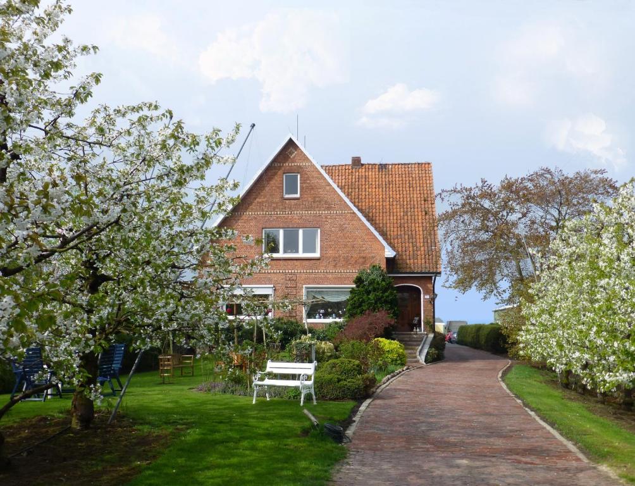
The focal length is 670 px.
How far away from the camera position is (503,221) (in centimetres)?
3609

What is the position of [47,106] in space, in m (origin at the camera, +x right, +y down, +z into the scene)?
(-4.01, -2.03, 9.93)

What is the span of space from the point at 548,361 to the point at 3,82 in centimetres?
1705

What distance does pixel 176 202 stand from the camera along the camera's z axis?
10.8m

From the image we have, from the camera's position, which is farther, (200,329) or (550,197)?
(550,197)

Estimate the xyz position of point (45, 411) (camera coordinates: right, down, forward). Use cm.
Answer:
(-554, 341, 1357)

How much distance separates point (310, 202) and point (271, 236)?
253cm

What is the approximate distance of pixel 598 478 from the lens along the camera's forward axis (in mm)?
9555

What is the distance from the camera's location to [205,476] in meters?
9.19

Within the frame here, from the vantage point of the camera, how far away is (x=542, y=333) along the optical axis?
20.8 m

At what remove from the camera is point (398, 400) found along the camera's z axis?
1711cm

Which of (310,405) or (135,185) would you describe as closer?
(135,185)

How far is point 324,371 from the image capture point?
1766cm

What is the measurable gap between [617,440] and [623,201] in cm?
612

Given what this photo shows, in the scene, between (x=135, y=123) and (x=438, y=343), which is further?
(x=438, y=343)

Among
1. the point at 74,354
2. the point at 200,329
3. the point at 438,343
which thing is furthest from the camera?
the point at 438,343

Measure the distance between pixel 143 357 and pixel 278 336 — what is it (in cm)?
1327

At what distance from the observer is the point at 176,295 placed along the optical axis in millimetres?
10305

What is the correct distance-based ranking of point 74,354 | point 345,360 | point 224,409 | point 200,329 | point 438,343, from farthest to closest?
point 438,343, point 345,360, point 224,409, point 200,329, point 74,354

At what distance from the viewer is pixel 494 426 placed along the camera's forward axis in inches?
548

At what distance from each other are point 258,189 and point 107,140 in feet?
74.0

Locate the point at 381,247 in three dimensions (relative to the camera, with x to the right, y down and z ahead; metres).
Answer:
(3.09, 0.20, 32.12)

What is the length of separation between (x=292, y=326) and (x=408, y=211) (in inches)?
393
